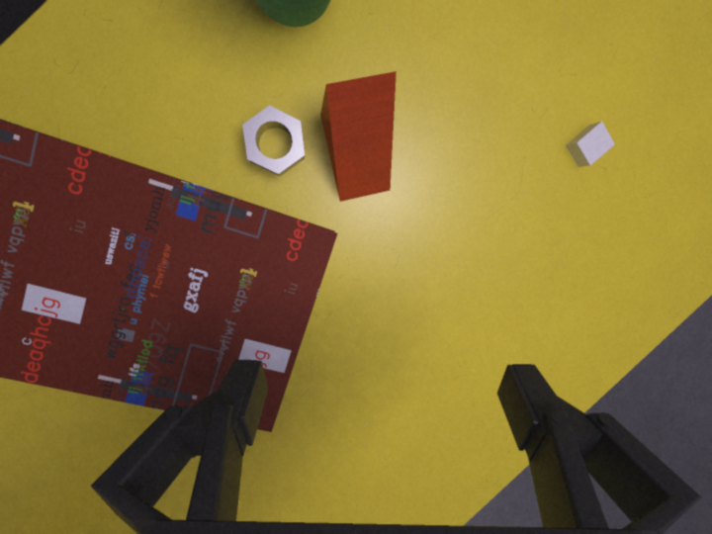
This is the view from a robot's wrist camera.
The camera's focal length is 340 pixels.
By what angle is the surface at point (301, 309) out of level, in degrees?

0 degrees.

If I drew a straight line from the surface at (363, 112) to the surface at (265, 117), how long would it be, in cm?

7cm.

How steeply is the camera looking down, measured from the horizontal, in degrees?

77 degrees.

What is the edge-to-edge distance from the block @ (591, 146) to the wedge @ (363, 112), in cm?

16cm.

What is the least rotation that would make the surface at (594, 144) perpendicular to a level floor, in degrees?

90 degrees.

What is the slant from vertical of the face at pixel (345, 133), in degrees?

46 degrees.

